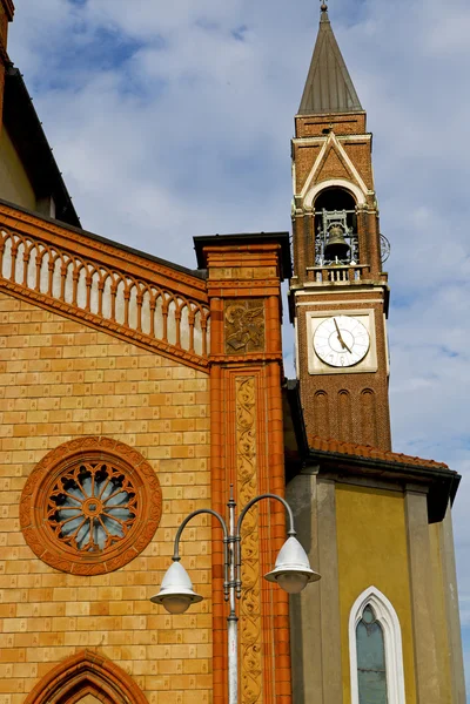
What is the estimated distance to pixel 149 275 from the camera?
51.6 ft

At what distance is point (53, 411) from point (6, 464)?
3.18 feet

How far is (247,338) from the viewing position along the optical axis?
15227mm

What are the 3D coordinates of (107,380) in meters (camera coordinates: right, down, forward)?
(-1.79, 0.40, 15.28)

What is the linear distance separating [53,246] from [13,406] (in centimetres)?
251

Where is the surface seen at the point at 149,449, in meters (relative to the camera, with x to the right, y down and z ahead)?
(-1.16, 1.34, 14.85)

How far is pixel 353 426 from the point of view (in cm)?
4816

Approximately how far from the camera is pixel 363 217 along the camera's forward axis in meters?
51.6

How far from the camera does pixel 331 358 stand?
4938cm

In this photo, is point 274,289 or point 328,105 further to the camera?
point 328,105

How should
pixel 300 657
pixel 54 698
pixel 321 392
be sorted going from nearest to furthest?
pixel 54 698, pixel 300 657, pixel 321 392

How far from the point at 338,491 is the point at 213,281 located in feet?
14.5

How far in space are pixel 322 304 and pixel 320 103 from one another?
40.6 feet

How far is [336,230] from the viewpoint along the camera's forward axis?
49312 mm

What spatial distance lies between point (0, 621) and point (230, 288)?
5486 mm

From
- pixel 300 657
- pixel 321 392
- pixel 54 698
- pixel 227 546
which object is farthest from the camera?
pixel 321 392

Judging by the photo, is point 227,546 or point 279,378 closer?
point 227,546

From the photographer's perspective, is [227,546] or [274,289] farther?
[274,289]

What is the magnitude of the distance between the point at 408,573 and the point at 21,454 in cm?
652

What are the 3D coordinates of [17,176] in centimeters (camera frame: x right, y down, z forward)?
(-419, -337, 2088)

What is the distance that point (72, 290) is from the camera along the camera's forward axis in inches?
625

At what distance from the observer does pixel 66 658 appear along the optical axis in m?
13.8

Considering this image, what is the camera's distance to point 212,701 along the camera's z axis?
13414 mm
